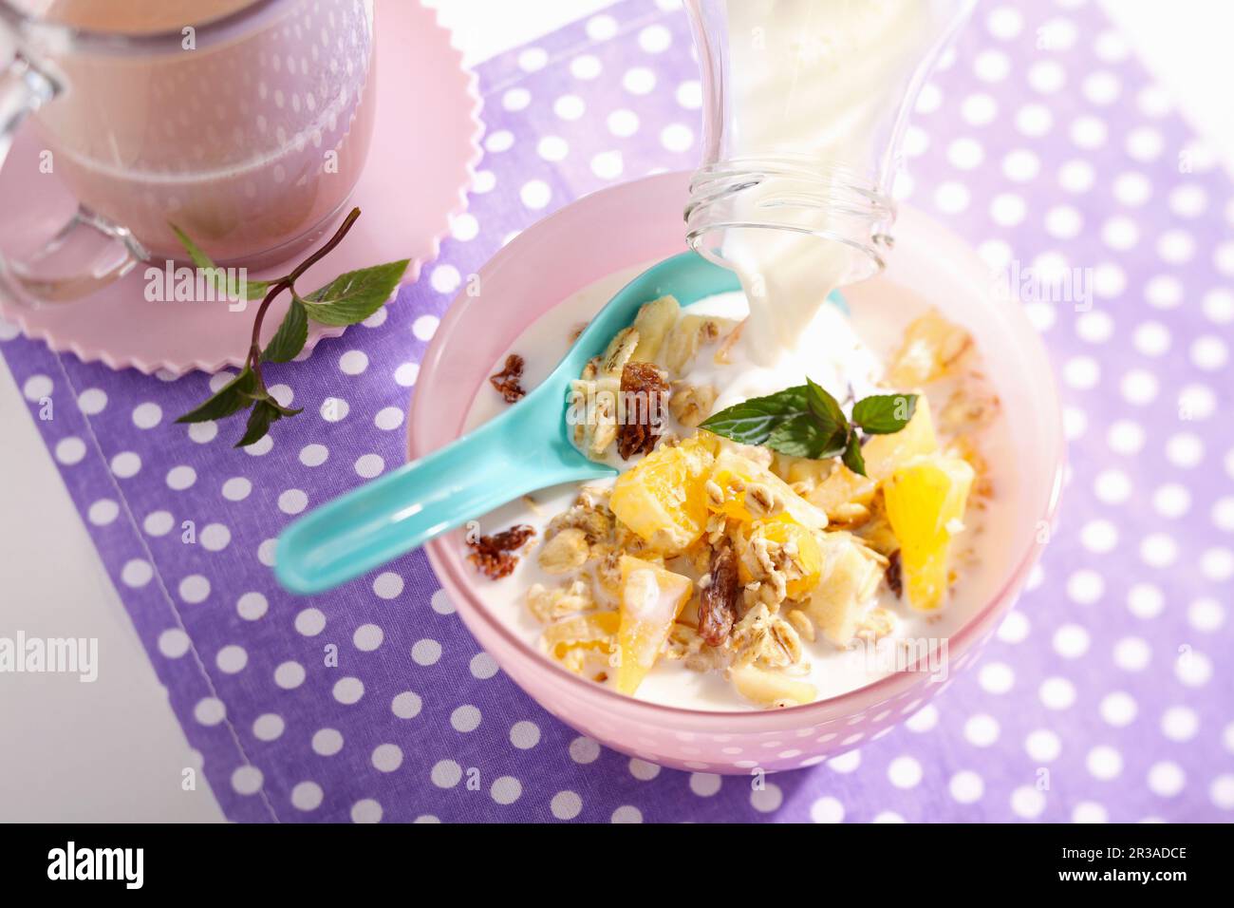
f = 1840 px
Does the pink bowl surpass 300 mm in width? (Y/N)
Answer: N.
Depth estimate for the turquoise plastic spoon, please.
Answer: Around 395 mm.
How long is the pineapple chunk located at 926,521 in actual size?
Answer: Around 34 mm.
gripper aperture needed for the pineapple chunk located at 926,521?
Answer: Around 16 mm.
